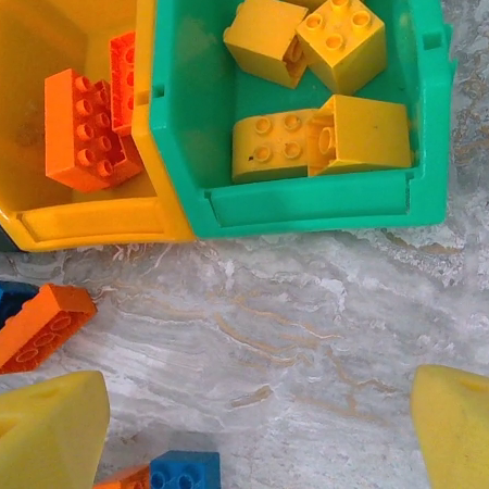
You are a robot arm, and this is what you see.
The separation between the fingertips and the green rectangular plastic bin at [427, 110] measures 11.7 centimetres.
